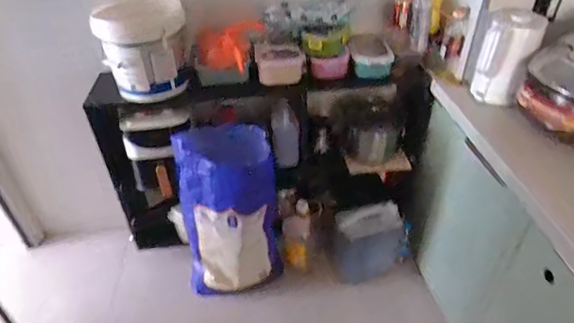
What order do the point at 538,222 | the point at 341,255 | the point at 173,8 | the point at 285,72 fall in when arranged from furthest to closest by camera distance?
1. the point at 341,255
2. the point at 285,72
3. the point at 173,8
4. the point at 538,222

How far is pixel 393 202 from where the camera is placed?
154.0 centimetres

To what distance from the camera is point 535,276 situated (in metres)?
0.940

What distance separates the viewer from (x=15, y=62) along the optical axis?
64.54 inches

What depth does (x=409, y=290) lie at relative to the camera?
60.87 inches

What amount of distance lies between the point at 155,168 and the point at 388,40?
920mm

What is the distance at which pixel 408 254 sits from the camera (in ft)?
5.168

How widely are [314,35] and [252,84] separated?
0.872ft

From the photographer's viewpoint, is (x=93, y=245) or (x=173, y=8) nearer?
(x=173, y=8)

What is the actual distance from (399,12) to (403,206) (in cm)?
73.1

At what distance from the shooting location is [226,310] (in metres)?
1.736

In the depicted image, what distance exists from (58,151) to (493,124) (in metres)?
1.793

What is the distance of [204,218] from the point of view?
1.347 m

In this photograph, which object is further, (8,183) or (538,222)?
(8,183)

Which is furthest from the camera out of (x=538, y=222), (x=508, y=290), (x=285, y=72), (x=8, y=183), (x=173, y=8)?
(x=8, y=183)

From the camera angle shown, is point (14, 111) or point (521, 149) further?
point (14, 111)

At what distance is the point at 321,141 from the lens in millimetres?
1549

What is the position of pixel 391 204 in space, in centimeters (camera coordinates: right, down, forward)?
(39.9, 16.5, 154.3)

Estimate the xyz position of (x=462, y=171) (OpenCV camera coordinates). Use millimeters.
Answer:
(509, 30, 1174)

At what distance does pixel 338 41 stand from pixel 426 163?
1.768ft

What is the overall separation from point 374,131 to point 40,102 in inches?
56.00

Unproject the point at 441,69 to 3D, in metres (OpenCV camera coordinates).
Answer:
(0.499, -0.298, 1.313)

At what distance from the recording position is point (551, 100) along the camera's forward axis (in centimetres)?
97.9
